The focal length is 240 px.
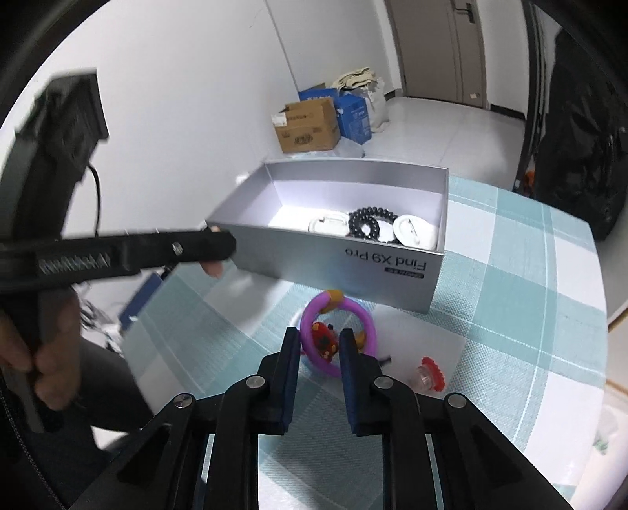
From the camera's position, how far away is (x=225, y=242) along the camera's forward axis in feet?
0.439

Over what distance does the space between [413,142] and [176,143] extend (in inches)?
47.49

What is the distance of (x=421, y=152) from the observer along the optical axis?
3.568 ft

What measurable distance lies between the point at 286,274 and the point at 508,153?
1519 millimetres

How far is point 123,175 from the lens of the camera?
1.981ft

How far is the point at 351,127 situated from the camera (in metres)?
1.106

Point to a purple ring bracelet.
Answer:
(338, 334)

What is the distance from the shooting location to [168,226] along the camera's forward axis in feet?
2.770

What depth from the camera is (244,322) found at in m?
0.189

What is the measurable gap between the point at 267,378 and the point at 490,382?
0.445ft

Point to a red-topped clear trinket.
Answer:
[428,377]

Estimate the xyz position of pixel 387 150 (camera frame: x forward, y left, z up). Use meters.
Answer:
(1.160, -0.366, 0.662)

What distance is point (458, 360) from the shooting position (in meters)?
0.131

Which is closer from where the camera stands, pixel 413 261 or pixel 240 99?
pixel 413 261

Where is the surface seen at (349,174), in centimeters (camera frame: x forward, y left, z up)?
(20.5, -2.6, 8.8)

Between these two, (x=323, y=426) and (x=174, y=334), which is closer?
(x=323, y=426)

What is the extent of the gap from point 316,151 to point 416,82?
5.643 feet

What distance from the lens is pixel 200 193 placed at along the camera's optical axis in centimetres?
90.9

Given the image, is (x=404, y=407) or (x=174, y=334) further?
(x=174, y=334)
